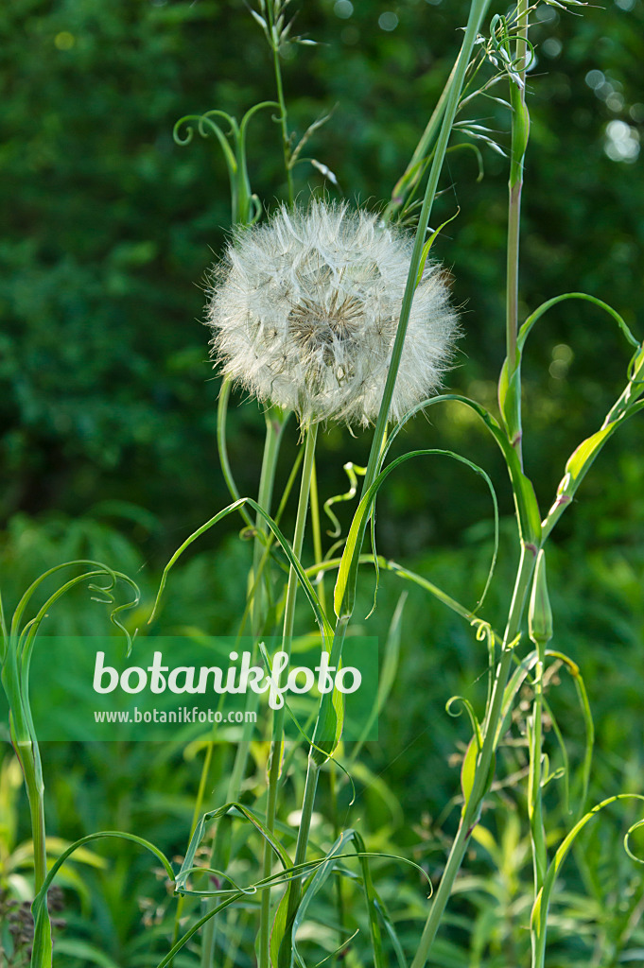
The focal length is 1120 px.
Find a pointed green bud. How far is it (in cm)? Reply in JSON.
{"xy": [539, 605], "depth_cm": 37.1}
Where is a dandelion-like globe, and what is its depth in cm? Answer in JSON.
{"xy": [327, 316], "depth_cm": 37.4}
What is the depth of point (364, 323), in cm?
37.1
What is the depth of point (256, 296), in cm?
38.3
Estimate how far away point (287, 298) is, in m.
0.379
